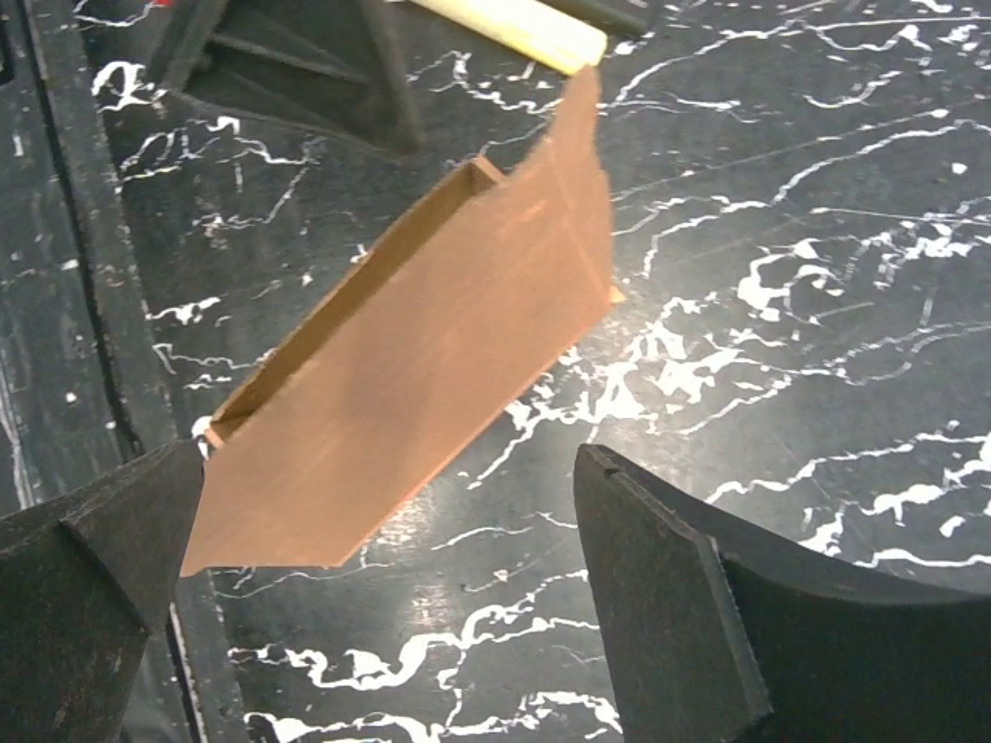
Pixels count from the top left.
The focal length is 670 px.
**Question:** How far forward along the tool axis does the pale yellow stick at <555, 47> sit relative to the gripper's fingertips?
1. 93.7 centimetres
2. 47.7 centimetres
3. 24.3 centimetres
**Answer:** 3. 24.3 centimetres

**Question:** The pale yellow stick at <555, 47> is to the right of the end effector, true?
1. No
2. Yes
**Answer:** 2. Yes

